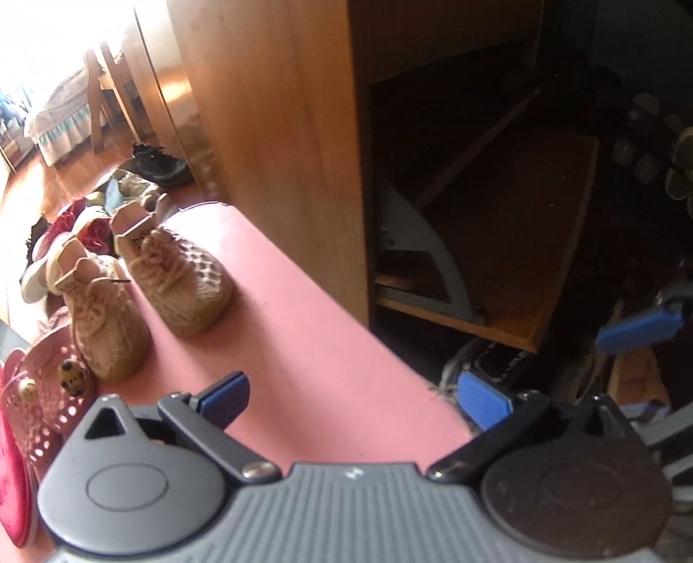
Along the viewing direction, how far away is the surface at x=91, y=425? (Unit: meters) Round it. 0.06
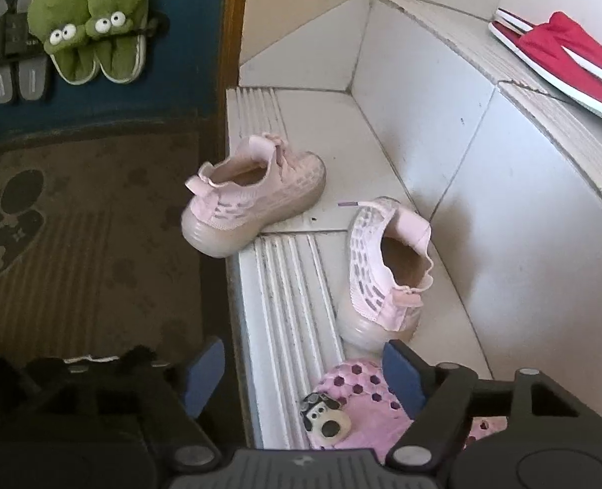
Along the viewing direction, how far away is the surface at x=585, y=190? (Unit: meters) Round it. 0.18
